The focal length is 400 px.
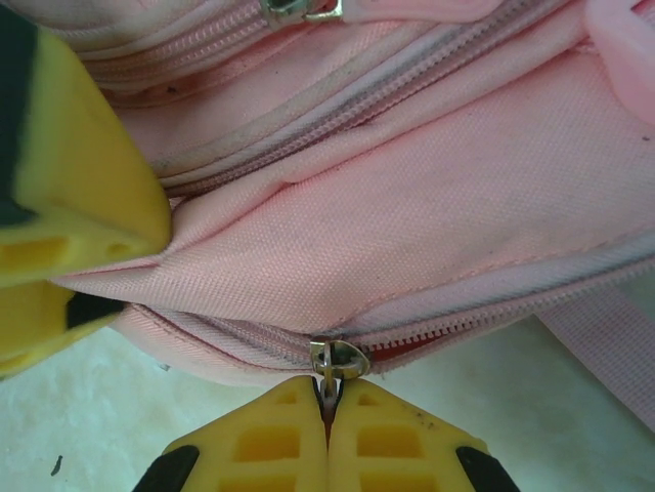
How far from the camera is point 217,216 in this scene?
0.088 meters

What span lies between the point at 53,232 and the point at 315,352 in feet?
0.189

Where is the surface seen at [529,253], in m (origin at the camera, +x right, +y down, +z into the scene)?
(0.044, 0.001, 0.088)

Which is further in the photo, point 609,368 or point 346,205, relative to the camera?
point 609,368

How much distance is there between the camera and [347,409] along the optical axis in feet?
0.247

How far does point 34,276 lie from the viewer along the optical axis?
66 millimetres

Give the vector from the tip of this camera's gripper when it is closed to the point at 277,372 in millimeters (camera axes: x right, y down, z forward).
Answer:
(-14, -3, 13)

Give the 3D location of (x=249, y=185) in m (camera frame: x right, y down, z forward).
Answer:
(-0.017, -0.014, 0.088)

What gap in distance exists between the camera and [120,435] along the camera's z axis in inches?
7.59

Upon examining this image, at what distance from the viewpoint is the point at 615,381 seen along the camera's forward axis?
129 millimetres

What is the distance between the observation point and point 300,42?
9.0 cm

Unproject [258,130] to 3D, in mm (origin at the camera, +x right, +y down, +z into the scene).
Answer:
(-15, -27, 90)

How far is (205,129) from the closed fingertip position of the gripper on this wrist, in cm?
7.1

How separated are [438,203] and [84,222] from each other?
6.5cm

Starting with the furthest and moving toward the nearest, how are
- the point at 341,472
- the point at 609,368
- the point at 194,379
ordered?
the point at 194,379
the point at 609,368
the point at 341,472

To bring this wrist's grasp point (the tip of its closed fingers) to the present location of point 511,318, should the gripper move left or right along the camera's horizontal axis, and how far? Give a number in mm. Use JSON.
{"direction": "right", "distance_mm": 41}

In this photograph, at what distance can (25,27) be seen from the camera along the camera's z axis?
0.204 ft

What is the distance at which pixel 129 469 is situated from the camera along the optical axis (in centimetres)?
18.7

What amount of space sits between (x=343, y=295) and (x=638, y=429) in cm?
11.3

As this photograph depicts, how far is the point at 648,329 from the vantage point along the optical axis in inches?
5.01

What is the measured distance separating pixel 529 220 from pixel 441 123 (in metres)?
0.028

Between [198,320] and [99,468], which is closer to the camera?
[198,320]

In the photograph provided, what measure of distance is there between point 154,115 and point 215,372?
0.069 meters

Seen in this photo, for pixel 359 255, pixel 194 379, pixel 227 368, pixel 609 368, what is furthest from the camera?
pixel 194 379

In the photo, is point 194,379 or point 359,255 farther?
point 194,379

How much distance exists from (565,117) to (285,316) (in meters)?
0.075

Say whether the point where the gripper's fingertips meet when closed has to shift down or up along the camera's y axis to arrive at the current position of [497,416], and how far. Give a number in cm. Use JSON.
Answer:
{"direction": "down", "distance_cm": 2.3}
